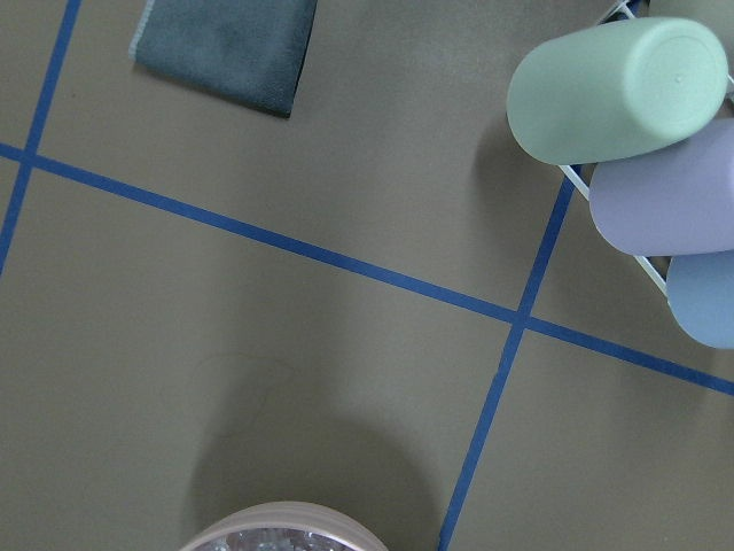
### Find the depth of the point at (x=524, y=155). Give it in centimeters. A rough figure will do. Say it as you would aloud.
Forty centimetres

### I'd like the distance from the camera to the point at (x=247, y=51). Give it in centimeters. A rough figure will do. Say it as you would aloud.
Thirty-nine centimetres

### depth of the point at (x=319, y=379) relative to the point at (x=696, y=136), how much more
Give it in centimeters. A rough figure will do. Say it as you would aloud.
Fifteen centimetres

### What distance is the point at (x=580, y=378) from the camera at? Give it in centimeters. A rough figure will do. Say it as you would aloud.
Forty-one centimetres

### If I'm looking through this camera, how far away is the point at (x=301, y=361)? Give it in centimeters. A rough figure will do. Say it as you would aloud.
Forty-one centimetres

